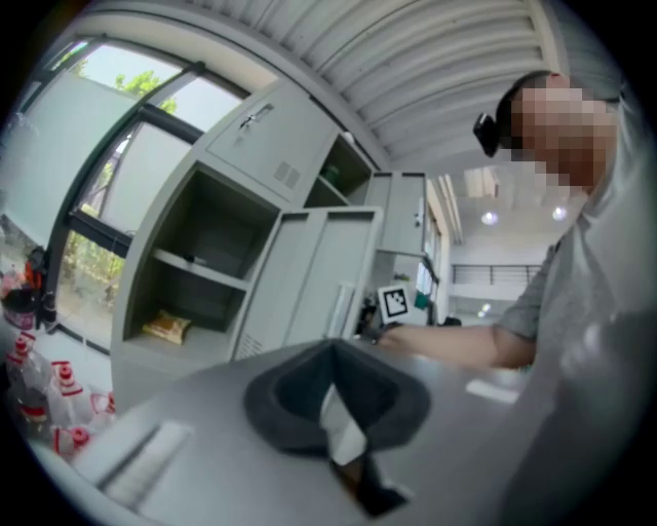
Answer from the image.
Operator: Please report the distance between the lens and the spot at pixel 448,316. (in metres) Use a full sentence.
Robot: The spot at pixel 448,316 lies at roughly 2.127 metres from the camera.
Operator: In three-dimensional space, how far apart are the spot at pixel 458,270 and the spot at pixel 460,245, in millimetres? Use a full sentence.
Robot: The Euclidean distance from the spot at pixel 458,270 to the spot at pixel 460,245 measures 1154 millimetres.
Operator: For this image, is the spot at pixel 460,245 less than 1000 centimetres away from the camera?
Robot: Yes
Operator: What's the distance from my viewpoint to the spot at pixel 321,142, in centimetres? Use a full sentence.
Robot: The z-distance from the camera to the spot at pixel 321,142 is 47.1 centimetres.
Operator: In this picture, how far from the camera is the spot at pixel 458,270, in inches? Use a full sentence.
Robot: The distance from the camera to the spot at pixel 458,270 is 211.1 inches.
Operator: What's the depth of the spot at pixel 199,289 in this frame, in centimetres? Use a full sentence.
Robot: The distance from the camera to the spot at pixel 199,289 is 54.8 centimetres.
